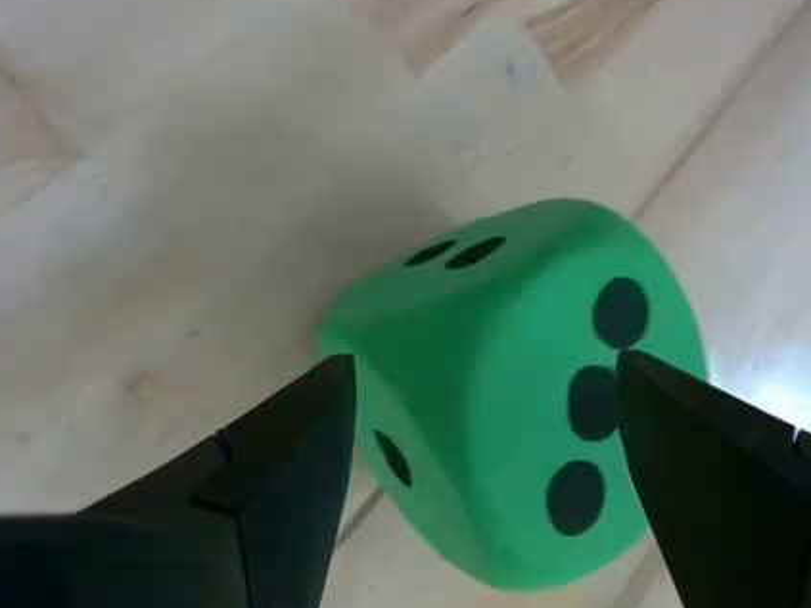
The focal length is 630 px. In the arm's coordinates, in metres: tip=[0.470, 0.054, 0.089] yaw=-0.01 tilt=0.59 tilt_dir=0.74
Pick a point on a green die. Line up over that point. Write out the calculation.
Green die: pixel (501, 411)
Where the gripper would land: (445, 378)
Offset right in the picture ~ 0.011 m
Offset up in the picture ~ -0.008 m
Picture right, in the arm's axes = (cos(yaw), sin(yaw)) = (cos(-0.01), sin(-0.01)) = (1.000, -0.010)
Picture up, in the arm's axes = (-sin(yaw), cos(yaw)) = (0.010, 1.000)
Move = offset right * picture right + offset up * picture up = 0.011 * (1.000, -0.010) + (-0.008) * (0.010, 1.000) = (0.011, -0.008) m
Goal = tip + move = (0.470, 0.054) + (0.011, -0.008) = (0.481, 0.046) m
Distance to move = sqrt(0.011**2 + (-0.008)**2) = 0.014 m
Lined up to begin with (within 0.02 m)? 0.014 < 0.02, so yes
